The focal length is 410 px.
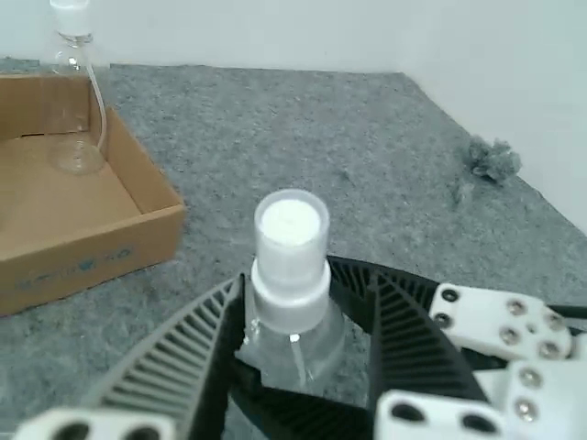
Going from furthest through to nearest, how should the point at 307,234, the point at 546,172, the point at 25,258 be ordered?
1. the point at 546,172
2. the point at 25,258
3. the point at 307,234

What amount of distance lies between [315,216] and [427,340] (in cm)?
4.6

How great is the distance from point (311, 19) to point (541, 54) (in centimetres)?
33.0

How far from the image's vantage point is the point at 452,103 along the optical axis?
723 mm

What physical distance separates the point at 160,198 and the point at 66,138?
100 mm

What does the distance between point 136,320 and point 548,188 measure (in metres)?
0.583

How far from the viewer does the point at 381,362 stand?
87 millimetres

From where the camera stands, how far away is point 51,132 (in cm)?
33.1

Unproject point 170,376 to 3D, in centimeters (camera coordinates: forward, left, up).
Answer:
(8.8, 2.6, -3.2)

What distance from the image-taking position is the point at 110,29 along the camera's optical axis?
0.460 m

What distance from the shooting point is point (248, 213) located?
0.380 meters

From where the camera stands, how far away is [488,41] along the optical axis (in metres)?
0.649

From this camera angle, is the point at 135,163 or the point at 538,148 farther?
the point at 538,148

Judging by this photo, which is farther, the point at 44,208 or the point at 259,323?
the point at 44,208

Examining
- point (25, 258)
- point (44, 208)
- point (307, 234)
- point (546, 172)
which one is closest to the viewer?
point (307, 234)

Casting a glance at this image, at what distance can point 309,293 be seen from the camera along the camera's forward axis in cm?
13.3

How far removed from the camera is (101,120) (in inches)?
13.17

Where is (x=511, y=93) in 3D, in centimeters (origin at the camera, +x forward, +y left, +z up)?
(63.4, -33.4, 19.8)

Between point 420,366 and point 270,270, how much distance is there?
0.054 metres

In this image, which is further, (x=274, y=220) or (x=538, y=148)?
(x=538, y=148)

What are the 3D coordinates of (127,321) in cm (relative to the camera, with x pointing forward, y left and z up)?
(27.4, 10.9, -6.5)

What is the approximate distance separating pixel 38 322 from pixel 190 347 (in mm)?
210

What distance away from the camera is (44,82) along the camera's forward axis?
12.26 inches
